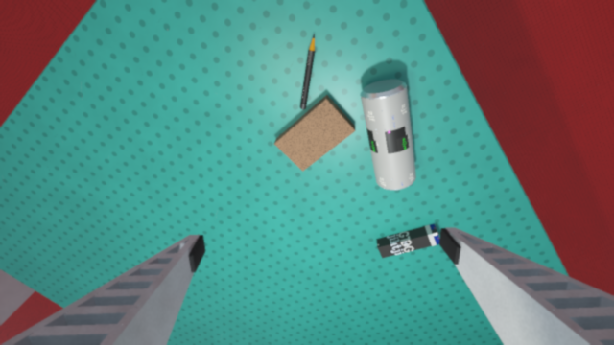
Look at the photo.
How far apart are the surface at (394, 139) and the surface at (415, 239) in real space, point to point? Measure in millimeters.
196 millimeters
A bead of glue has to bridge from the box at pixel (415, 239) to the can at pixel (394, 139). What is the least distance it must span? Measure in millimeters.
113 millimeters
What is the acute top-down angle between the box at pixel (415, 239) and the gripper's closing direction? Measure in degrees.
25°
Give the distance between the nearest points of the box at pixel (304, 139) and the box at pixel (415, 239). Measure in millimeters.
181 millimeters
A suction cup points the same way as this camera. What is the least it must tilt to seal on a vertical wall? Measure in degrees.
58°
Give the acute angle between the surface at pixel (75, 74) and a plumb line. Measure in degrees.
90°
